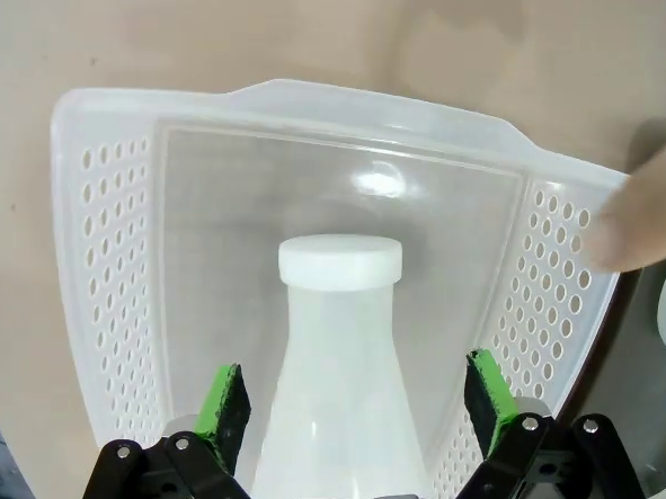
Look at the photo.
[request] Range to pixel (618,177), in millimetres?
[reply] Approx. 124 millimetres
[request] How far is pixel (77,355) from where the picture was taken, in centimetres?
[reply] Approx. 12.9 centimetres
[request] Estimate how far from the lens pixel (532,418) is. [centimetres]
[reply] Approx. 9.3 centimetres
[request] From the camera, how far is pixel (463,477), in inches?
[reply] Approx. 8.6 inches
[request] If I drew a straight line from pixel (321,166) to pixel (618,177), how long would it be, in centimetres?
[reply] Approx. 12.7 centimetres
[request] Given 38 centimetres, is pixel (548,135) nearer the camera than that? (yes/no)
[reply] Yes
